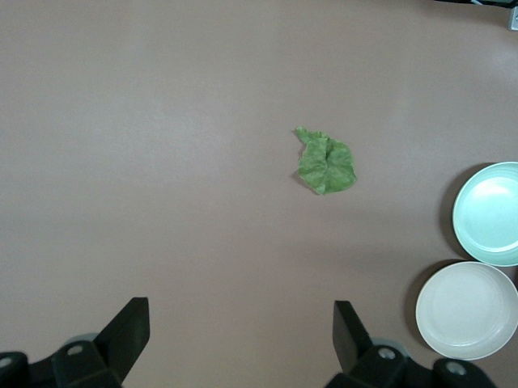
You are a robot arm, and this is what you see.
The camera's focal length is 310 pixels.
the leaf near (x=326, y=165) span across (inches) = 3.9
